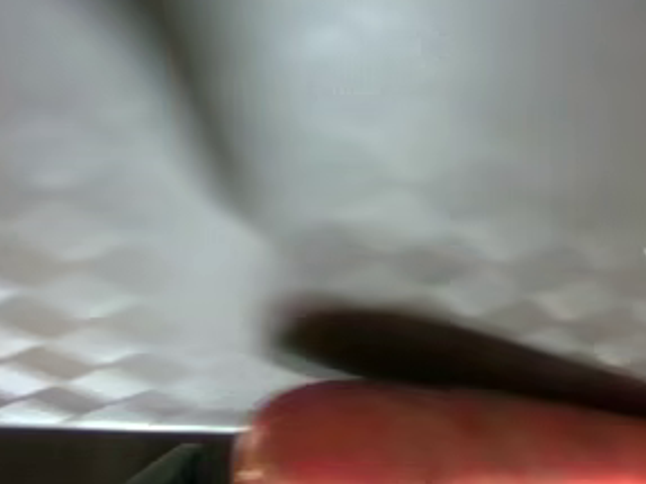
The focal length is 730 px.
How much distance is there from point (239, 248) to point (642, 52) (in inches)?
2.50

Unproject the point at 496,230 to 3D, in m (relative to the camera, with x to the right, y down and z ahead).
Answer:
(0.026, -0.002, 0.107)

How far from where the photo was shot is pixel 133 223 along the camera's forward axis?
10.8 centimetres

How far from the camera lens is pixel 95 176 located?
0.10m

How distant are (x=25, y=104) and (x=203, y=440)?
0.11 meters

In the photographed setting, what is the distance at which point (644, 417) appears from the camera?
0.17 meters

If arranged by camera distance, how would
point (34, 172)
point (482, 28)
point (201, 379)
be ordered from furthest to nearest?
point (201, 379) > point (34, 172) > point (482, 28)

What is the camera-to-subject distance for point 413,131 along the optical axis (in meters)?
0.09

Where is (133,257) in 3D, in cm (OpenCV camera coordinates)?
(-2.7, 0.2, 11.5)

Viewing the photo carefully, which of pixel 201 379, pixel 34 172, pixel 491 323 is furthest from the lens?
pixel 201 379

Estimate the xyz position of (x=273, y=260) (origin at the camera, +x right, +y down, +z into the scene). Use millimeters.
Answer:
(-7, 3, 115)

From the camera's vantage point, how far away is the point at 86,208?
0.345 feet

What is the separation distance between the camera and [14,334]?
0.14 m

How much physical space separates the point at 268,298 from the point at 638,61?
2.78 inches

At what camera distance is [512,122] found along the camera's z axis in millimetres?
88

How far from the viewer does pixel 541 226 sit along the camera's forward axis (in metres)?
0.10

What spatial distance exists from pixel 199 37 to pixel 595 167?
0.05 m

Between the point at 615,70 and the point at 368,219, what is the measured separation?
0.04m

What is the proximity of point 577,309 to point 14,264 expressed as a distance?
9.1 cm

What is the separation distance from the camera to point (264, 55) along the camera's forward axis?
0.08m

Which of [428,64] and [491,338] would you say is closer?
[428,64]

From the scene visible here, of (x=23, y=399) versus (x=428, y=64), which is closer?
(x=428, y=64)

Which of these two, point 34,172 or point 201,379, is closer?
point 34,172
